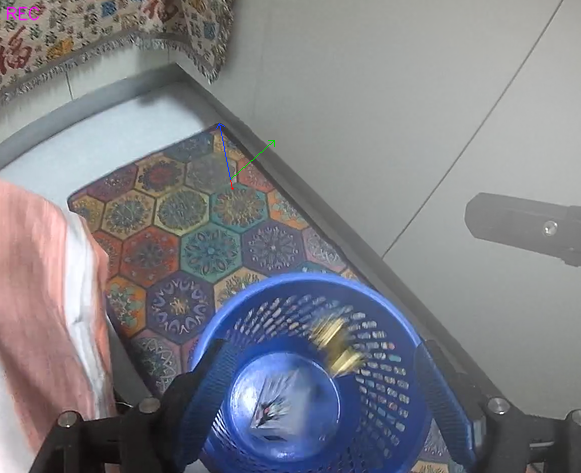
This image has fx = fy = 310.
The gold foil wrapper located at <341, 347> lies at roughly four hundred forty-three millimetres from the camera.
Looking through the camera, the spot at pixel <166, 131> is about seven hundred ninety-eight millimetres away.
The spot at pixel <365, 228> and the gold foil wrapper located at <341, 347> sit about two hundred twenty-eight millimetres from each other.
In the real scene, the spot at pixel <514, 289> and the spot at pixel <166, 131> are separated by eight hundred ninety-one millimetres, point to point.
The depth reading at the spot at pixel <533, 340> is three hundred fifty-eight millimetres.
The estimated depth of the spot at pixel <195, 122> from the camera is eight hundred thirty-nine millimetres.
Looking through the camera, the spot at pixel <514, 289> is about three hundred sixty millimetres away.
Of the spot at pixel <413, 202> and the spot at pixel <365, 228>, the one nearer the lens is the spot at pixel <413, 202>.
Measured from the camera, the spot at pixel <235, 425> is four hundred eleven millimetres away.
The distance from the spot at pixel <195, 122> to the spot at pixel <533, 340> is nine hundred sixty-one millimetres.
